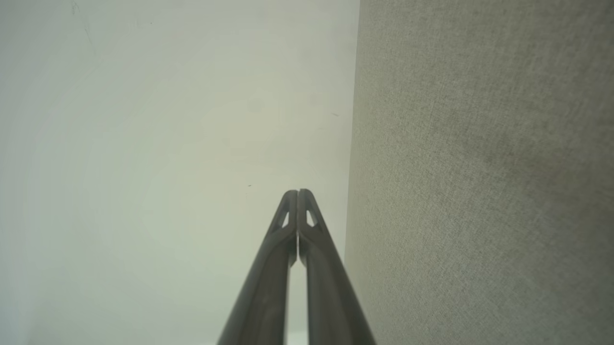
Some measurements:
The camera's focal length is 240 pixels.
I need to know which of the point at (477, 235) and the point at (532, 263) is farther from the camera. the point at (477, 235)
I'm wondering how far the point at (511, 40) is from the point at (532, 263). 114 mm
Looking at this photo, would you say the point at (447, 49) is nearer to the camera than the point at (509, 272)? Yes or no? no
I'd like to know the distance between the point at (488, 266) and the point at (447, 49). 146 mm
Could you check if the point at (488, 266) is closer to the camera than 200 mm? Yes or no? yes
